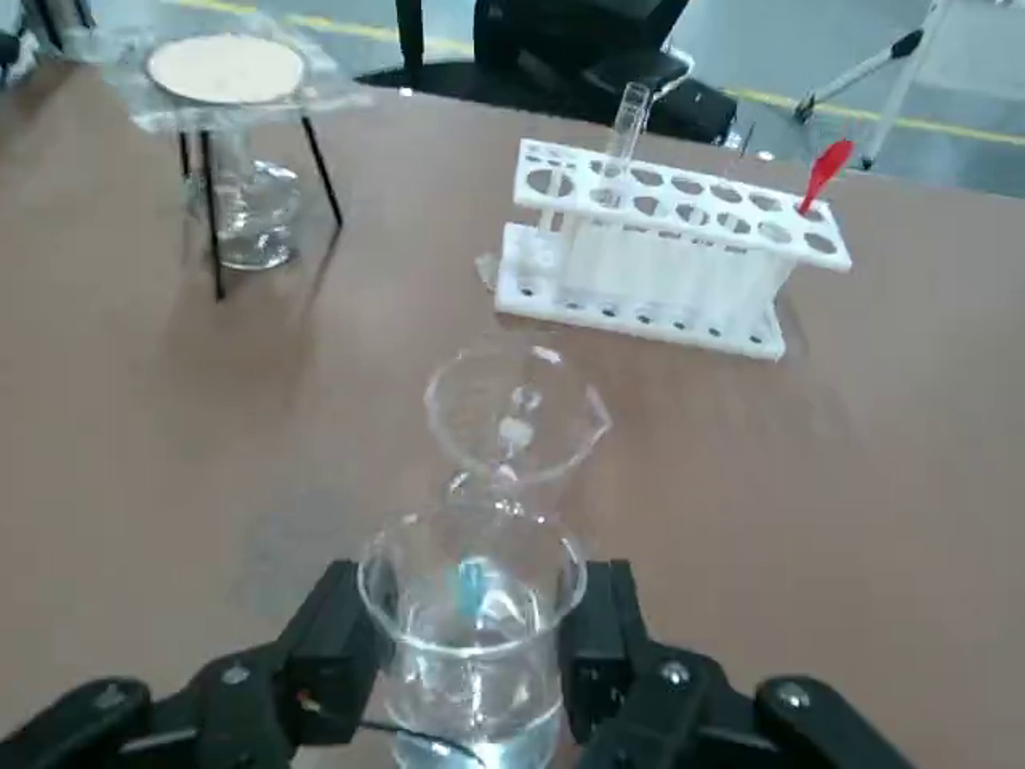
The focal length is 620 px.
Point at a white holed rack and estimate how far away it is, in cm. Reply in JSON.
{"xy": [639, 303], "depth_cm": 47.0}
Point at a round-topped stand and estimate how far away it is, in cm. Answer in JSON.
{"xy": [223, 72], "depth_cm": 34.7}
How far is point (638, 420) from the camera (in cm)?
40.9
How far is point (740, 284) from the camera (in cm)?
43.9
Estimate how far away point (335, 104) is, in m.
0.349
